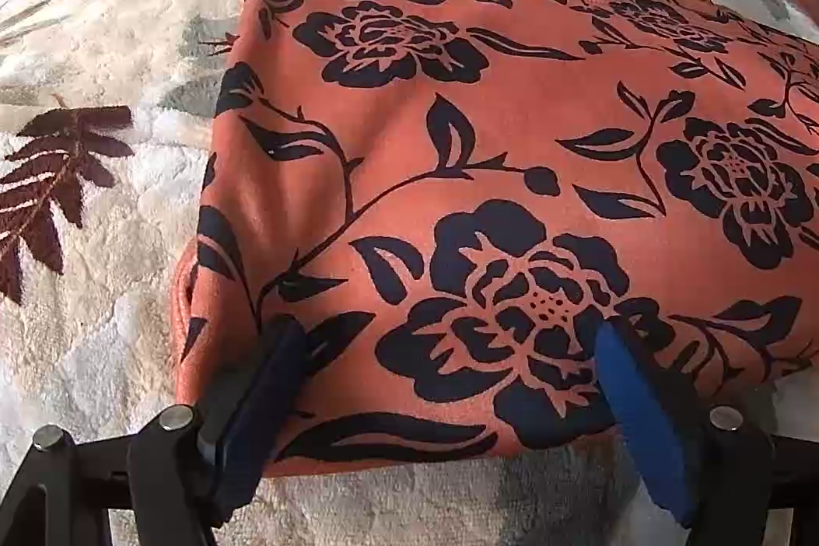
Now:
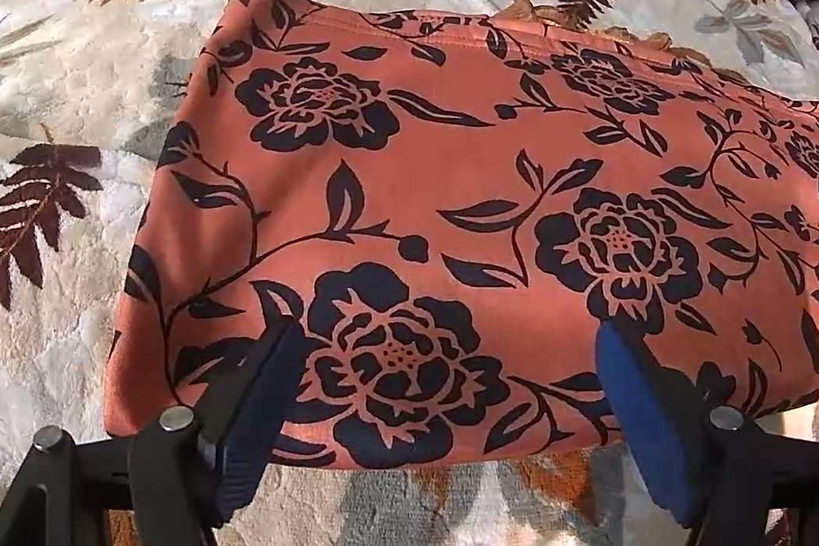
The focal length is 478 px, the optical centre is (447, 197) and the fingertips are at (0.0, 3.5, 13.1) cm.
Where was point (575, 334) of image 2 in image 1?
[722, 260]
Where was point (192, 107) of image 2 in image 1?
[247, 49]
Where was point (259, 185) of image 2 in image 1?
[345, 127]
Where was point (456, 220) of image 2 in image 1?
[578, 149]
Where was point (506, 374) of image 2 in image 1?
[666, 314]
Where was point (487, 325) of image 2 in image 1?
[633, 261]
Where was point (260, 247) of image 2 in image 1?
[358, 199]
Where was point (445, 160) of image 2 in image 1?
[546, 92]
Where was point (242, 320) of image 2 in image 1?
[348, 290]
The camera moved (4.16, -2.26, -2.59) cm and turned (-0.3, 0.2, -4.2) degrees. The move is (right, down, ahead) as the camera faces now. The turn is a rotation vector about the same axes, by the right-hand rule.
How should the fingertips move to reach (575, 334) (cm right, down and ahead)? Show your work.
Same point in image 1: (722, 260)
Lens distortion: too large to triangulate
Estimated depth: about 16.3 cm
Right of the camera: about 4.6 cm
Down from the camera: about 4.9 cm
Offset = (right, down, depth) - fingertips = (4.6, 4.9, 16.3) - (0.0, 3.5, 13.1) = (4.6, 1.4, 3.2) cm
Between the fingers? no
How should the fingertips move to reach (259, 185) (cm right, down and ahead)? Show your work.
Same point in image 1: (345, 127)
Lens distortion: too large to triangulate
Estimated depth: about 17.2 cm
Right of the camera: about -7.2 cm
Down from the camera: about -0.5 cm
Offset = (right, down, depth) - fingertips = (-7.2, -0.5, 17.2) - (0.0, 3.5, 13.1) = (-7.2, -4.0, 4.1) cm
Between the fingers? no
